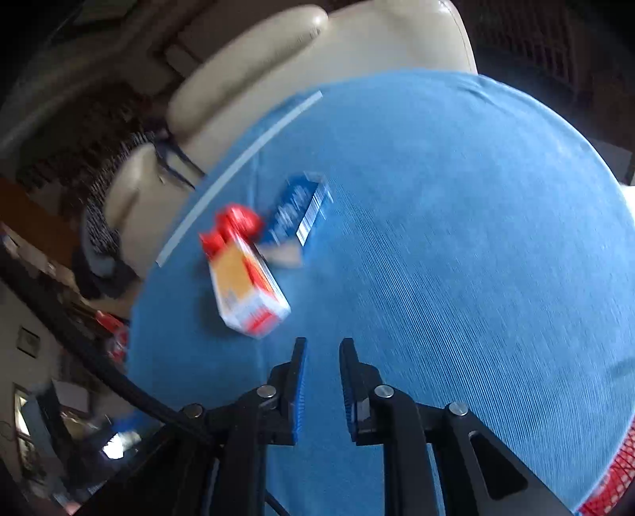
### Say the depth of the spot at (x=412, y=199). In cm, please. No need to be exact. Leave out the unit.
20

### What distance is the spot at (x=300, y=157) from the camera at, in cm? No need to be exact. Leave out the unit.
34

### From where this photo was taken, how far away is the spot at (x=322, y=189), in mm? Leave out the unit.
225

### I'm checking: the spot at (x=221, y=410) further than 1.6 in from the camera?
Yes.

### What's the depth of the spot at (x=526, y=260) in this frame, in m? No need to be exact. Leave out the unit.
0.13

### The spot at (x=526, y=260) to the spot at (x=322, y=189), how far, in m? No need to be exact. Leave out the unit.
0.19

